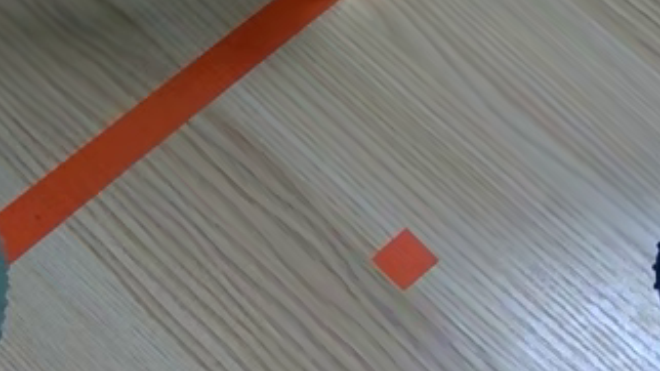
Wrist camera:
How wide is the small tape square where the fingers would close on it, in cm? Number only.
=> 2.1
Tell me the distance from the viewpoint to the small tape square. [cm] Number only.
=> 32.9
